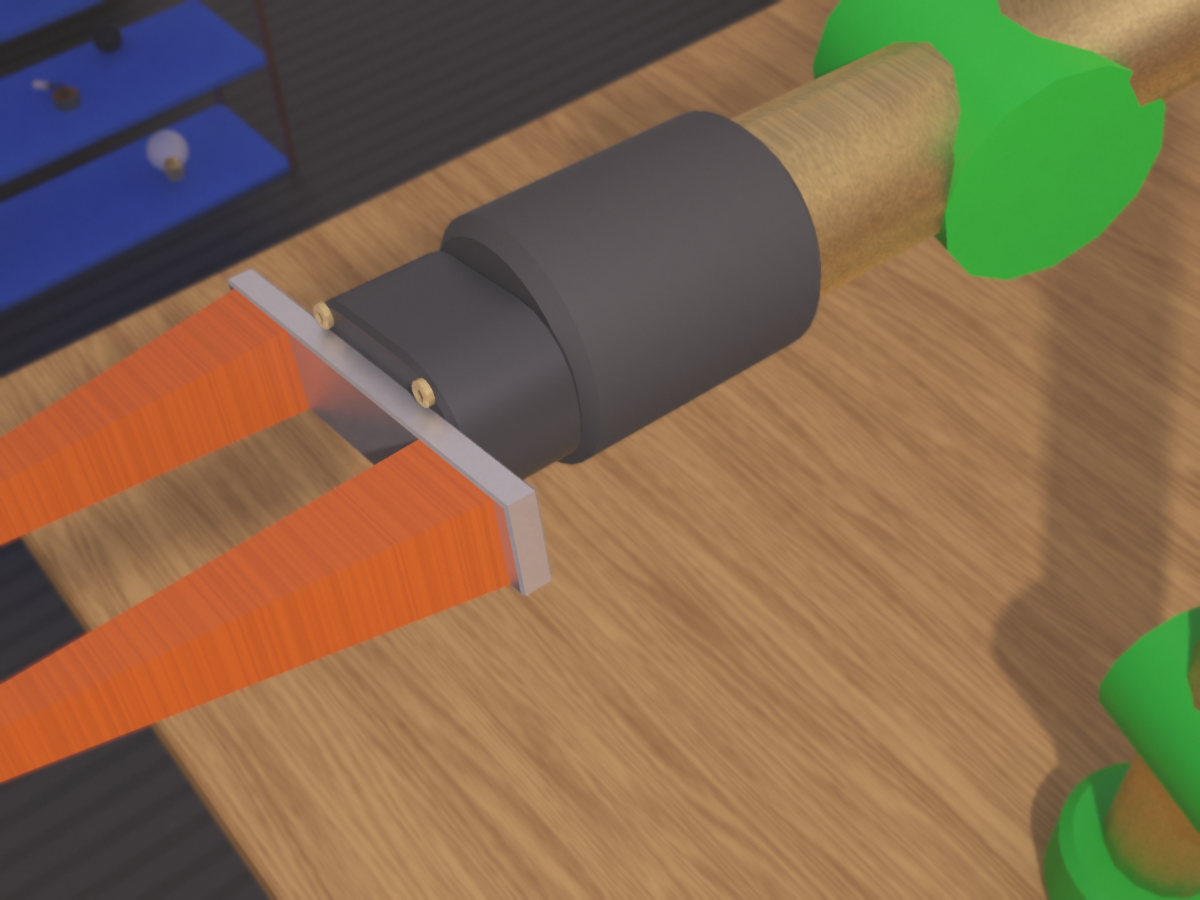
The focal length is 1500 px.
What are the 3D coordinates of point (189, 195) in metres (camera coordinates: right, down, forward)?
(-0.585, -0.363, 2.132)

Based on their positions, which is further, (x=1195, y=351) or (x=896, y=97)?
(x=1195, y=351)

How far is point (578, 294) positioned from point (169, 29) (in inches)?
79.40

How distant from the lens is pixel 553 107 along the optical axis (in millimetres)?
2269

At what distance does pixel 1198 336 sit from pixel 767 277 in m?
0.534

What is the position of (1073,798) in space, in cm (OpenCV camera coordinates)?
(16.9, 12.5, 53.5)

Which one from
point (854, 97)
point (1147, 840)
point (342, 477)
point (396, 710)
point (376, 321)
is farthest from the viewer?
point (342, 477)

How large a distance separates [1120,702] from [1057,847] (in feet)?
0.284

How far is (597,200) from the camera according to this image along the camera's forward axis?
26.4 centimetres

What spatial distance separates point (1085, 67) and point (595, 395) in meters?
0.121

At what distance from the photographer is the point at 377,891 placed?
0.552 meters

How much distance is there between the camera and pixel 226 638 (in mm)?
216

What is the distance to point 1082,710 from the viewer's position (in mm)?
597

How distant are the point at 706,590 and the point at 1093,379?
0.746ft

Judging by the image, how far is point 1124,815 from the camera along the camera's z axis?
50.0 cm

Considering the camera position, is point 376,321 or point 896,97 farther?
point 896,97

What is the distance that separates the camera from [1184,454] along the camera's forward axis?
686 millimetres

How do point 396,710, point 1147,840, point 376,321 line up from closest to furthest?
point 376,321
point 1147,840
point 396,710

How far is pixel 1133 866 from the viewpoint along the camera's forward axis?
0.505 meters

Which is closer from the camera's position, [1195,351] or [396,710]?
[396,710]

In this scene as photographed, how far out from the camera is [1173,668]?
45.3 cm

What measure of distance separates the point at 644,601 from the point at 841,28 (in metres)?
0.348

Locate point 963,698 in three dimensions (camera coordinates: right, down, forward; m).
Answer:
(0.146, 0.100, 0.602)
